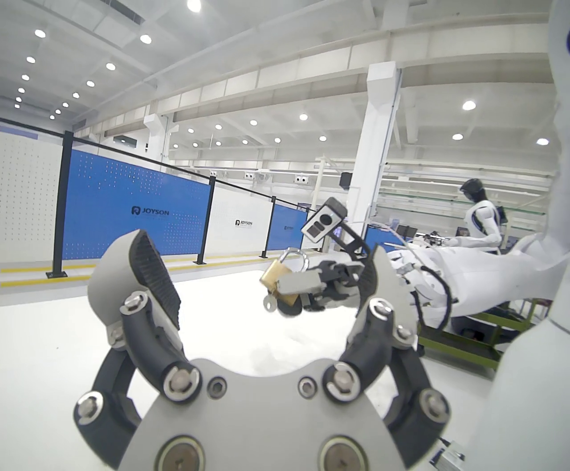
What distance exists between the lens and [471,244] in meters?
2.022

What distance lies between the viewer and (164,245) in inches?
93.10

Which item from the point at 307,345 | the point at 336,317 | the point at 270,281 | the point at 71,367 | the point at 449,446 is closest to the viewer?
the point at 270,281

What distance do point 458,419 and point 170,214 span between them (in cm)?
277.1

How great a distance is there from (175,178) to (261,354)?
2327 millimetres

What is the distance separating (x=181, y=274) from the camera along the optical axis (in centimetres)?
224.2

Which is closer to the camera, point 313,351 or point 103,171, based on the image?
point 313,351

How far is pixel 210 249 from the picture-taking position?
9.618ft

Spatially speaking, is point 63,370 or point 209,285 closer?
point 63,370

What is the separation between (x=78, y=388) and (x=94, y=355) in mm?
64

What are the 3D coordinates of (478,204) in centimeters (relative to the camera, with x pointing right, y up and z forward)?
(220.9, 35.3, 212.2)

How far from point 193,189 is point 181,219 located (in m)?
0.387

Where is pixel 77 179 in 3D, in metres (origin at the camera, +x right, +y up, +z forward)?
(-1.530, 0.470, 1.617)

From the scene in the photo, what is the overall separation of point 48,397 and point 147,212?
7.235 feet

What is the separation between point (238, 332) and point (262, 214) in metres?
3.331

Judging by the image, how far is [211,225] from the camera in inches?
112.40

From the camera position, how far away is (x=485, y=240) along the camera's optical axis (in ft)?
6.366

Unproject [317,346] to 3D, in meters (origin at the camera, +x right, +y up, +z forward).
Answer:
(0.102, -0.229, 0.447)

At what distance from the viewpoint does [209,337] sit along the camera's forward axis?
400 mm

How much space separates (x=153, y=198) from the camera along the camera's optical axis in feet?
7.063

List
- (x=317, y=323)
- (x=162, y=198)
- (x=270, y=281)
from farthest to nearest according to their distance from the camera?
1. (x=162, y=198)
2. (x=317, y=323)
3. (x=270, y=281)

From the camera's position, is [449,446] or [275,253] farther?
[275,253]

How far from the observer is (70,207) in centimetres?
162.1
